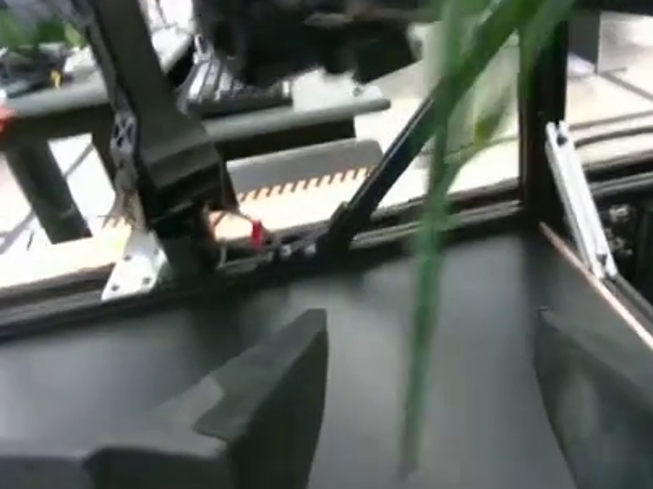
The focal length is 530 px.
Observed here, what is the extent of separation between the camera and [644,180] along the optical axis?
52.5 centimetres

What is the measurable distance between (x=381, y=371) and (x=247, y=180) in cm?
43.9

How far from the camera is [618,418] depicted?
0.07 meters

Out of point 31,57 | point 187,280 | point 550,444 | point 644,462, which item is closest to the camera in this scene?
point 644,462

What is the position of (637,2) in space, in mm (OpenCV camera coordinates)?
(94, -73, 146)

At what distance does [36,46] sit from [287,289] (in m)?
0.64

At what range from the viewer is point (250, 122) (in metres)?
0.77

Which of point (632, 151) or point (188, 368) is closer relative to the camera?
point (188, 368)

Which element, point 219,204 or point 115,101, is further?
point 219,204

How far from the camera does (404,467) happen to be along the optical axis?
12.49 inches

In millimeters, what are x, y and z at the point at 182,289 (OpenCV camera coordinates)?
(-136, 43, 523)

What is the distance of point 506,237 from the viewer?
0.51m

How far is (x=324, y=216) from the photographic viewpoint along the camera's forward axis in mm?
637

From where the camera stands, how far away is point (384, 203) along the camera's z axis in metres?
0.58

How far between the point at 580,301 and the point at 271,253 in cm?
29.2

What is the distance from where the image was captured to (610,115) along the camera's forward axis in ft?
9.00

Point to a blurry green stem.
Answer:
[431, 253]

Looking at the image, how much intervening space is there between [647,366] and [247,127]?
2.393 feet
